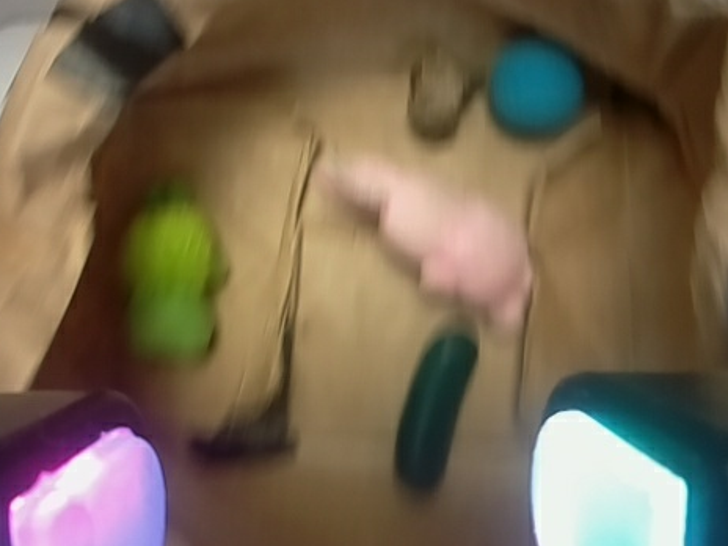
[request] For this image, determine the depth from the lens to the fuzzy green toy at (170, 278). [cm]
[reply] 21.7 cm.
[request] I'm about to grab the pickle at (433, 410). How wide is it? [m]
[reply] 0.024 m.
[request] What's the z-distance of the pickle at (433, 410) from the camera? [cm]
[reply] 21.6 cm.
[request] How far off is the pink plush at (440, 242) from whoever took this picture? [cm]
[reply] 20.4 cm.
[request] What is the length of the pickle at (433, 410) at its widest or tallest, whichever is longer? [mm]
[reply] 71 mm.
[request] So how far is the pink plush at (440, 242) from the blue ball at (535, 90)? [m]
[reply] 0.079 m.
